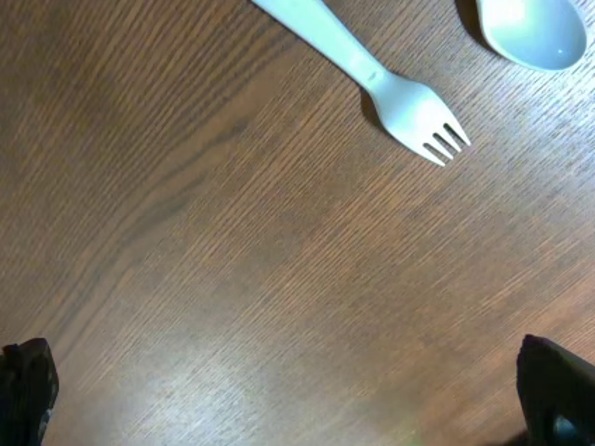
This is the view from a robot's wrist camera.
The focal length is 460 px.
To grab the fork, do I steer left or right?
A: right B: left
A
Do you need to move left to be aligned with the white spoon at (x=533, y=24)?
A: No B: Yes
A
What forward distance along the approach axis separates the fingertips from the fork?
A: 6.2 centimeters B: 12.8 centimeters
B
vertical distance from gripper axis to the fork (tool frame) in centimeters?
1.8 centimeters up
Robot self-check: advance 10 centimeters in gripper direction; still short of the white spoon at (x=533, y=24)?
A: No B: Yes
B
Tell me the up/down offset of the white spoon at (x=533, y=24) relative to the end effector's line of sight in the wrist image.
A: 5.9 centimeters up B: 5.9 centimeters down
A
